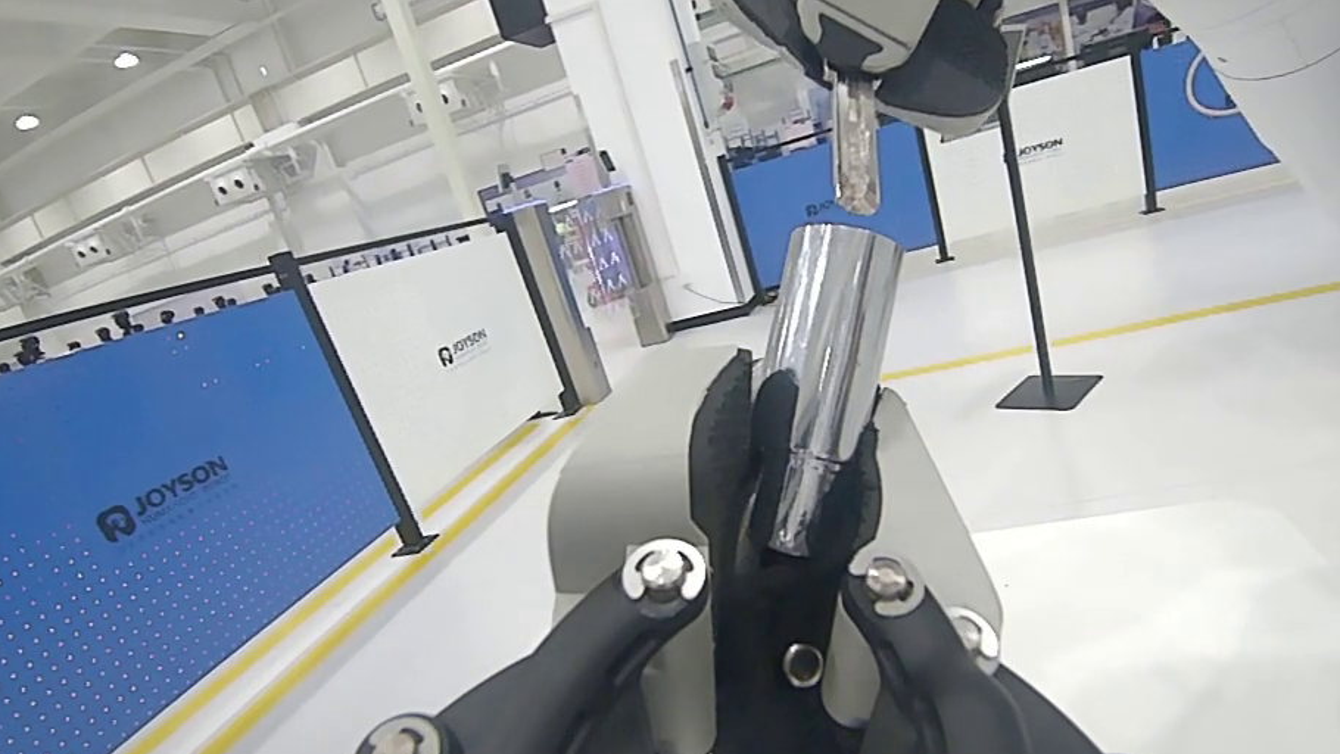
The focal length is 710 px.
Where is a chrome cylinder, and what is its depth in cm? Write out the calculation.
Position in the image: (844, 271)
Endpoints: (788, 552), (848, 225)
Size in the image = √((848 − 788)² + (552 − 225)²) = 332 px
True size ≈ 5.2 cm
Distance = focal length × true size / size in the image = 710 × 5.2 / 332 = 11.1 cm
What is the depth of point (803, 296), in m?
0.113
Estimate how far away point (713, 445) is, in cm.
9.7
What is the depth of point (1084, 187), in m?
4.833
